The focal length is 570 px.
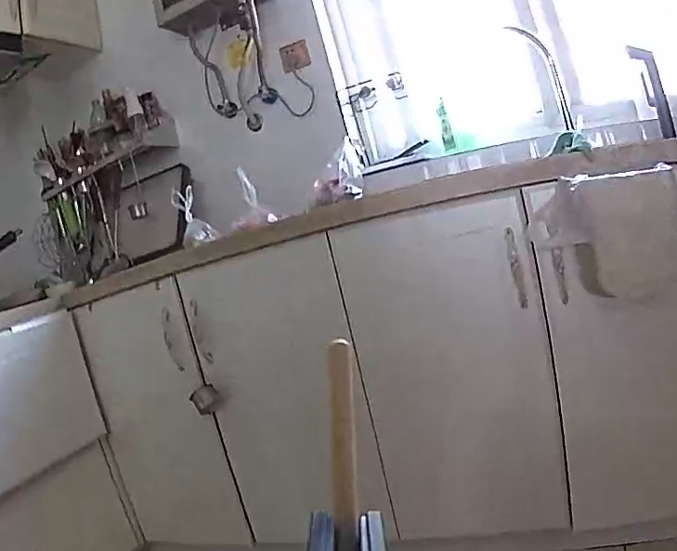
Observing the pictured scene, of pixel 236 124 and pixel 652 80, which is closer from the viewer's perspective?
pixel 652 80

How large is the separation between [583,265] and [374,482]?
1.993ft

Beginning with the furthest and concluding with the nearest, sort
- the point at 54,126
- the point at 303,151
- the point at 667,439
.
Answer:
the point at 54,126 → the point at 303,151 → the point at 667,439

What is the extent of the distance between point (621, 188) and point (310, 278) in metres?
0.599

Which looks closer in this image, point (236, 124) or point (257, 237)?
point (257, 237)

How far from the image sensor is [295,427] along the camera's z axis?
1.165 meters

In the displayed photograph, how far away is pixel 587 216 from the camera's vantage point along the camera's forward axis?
2.607 feet

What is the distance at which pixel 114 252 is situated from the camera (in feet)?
5.656

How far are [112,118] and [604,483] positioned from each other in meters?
1.750

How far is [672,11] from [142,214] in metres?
1.667

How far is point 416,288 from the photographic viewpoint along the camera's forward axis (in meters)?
1.041

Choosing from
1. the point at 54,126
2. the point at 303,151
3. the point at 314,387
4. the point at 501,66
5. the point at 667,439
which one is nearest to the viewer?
the point at 667,439

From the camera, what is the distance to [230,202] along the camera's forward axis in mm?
1612

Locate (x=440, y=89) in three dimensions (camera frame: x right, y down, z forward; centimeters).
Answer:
(28.4, -53.9, 155.9)

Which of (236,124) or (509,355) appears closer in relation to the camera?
(509,355)

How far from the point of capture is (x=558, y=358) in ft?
3.121

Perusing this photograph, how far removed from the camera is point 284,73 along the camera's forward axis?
1645mm

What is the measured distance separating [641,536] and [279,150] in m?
1.383

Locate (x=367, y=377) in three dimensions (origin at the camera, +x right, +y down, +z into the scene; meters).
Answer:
(0.056, 0.198, 1.096)

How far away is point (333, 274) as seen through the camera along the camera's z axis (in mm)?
1096

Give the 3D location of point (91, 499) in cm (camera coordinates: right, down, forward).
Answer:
(-63.1, 53.8, 126.2)

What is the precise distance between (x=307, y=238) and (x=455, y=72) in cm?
77.7

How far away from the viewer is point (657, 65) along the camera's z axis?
130.0 centimetres
